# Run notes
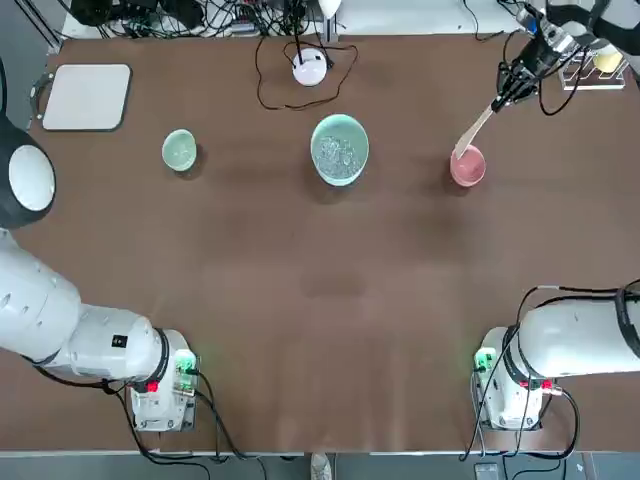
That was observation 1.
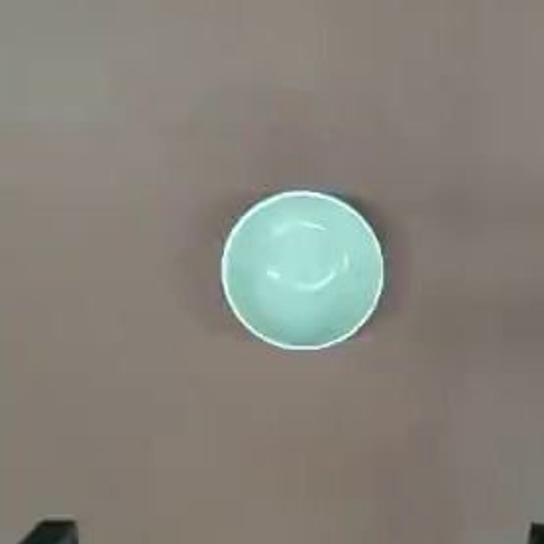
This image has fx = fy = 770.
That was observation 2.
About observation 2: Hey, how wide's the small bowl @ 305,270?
Around 123 millimetres across.

